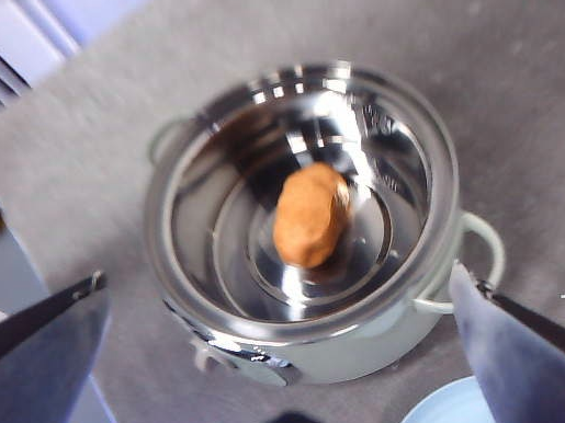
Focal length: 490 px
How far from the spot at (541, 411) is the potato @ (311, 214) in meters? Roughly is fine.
0.30 m
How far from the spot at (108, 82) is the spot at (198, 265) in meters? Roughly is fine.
0.40 m
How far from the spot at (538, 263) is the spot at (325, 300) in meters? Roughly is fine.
0.18 m
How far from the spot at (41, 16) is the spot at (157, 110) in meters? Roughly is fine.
0.86 m
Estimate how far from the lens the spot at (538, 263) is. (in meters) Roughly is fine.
0.42 m
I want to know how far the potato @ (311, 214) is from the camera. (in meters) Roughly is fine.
0.38 m
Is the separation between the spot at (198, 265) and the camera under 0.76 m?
yes
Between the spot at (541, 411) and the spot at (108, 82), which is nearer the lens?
the spot at (541, 411)
